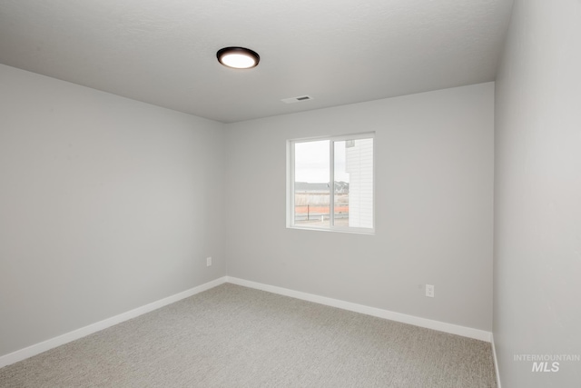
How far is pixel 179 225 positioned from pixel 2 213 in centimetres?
177

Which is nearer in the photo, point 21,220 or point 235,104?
point 21,220

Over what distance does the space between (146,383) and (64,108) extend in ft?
8.23

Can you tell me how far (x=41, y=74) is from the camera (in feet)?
8.95

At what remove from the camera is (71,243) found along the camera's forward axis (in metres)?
2.96

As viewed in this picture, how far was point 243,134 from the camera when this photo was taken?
14.8 ft

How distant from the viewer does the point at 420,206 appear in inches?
127

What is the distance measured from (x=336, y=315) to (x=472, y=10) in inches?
119

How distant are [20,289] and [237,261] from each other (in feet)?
8.20

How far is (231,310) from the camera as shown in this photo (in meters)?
3.65

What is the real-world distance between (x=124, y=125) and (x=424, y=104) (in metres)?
3.20

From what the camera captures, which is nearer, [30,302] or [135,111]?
[30,302]

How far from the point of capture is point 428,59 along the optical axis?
2385mm

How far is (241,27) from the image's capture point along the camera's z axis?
192 centimetres

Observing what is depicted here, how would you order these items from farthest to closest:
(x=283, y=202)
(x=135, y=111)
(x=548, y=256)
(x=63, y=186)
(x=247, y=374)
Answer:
(x=283, y=202)
(x=135, y=111)
(x=63, y=186)
(x=247, y=374)
(x=548, y=256)

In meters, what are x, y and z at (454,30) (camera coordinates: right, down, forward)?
(1.03, -1.03, 1.96)

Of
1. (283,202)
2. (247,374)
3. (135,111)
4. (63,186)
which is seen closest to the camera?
(247,374)

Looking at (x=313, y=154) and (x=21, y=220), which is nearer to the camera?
(x=21, y=220)

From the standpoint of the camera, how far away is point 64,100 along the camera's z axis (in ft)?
9.50

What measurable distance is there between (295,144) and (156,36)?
241 cm

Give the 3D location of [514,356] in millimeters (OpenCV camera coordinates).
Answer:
(1140, 828, 1581)

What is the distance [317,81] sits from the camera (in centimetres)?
286

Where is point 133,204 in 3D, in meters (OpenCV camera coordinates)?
(-1.77, 0.12, 3.50)
